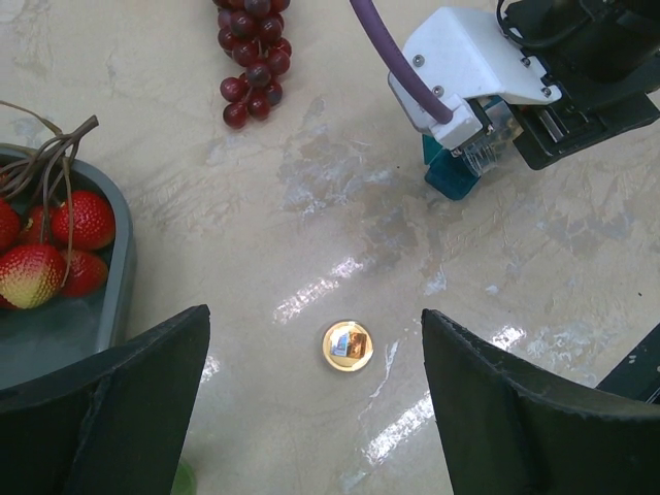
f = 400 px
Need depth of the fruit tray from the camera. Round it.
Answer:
~12in.
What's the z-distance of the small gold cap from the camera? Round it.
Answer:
~12in.
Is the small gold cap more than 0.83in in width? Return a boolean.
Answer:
True
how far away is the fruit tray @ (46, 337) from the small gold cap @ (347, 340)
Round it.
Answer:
~9in.
